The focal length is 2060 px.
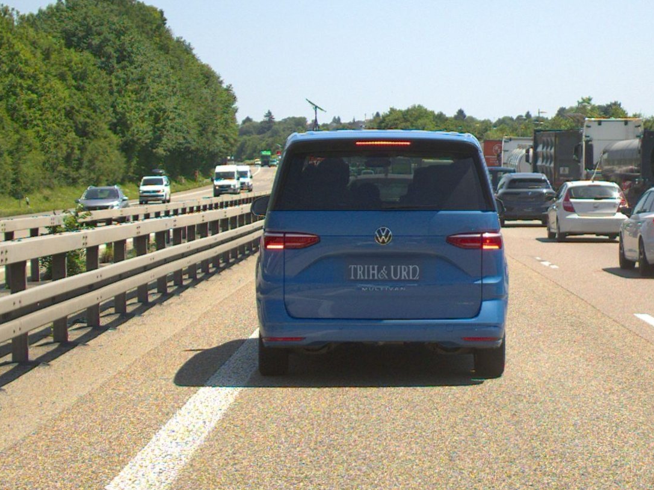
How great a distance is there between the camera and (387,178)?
14606 mm

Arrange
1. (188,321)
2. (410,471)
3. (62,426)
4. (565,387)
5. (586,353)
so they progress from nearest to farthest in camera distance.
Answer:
(410,471) → (62,426) → (565,387) → (586,353) → (188,321)

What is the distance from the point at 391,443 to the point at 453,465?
1005 mm

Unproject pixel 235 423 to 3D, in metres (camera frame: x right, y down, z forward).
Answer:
(-0.58, 1.12, 13.11)

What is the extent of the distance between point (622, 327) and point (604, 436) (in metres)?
9.22

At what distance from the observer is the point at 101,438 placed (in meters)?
12.4

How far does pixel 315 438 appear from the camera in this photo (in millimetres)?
12334

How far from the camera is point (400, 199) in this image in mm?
14776

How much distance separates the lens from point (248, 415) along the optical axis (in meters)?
13.5

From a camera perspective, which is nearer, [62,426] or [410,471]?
[410,471]

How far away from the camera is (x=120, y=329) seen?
21.2 m

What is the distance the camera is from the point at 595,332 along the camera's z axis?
2067 cm

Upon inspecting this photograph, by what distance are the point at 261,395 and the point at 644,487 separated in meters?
4.94

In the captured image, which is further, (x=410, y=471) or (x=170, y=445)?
(x=170, y=445)

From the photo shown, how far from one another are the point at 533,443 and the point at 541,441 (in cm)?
5

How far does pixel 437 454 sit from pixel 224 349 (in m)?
7.38

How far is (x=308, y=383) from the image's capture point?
615 inches

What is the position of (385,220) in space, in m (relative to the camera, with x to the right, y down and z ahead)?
(0.42, -0.18, 14.63)

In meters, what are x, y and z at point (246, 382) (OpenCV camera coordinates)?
(-0.61, 1.04, 15.79)

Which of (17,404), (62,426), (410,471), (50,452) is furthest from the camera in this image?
(17,404)

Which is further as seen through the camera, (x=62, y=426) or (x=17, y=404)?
(x=17, y=404)

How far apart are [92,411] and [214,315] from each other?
9677 mm

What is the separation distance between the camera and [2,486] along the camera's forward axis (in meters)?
10.4
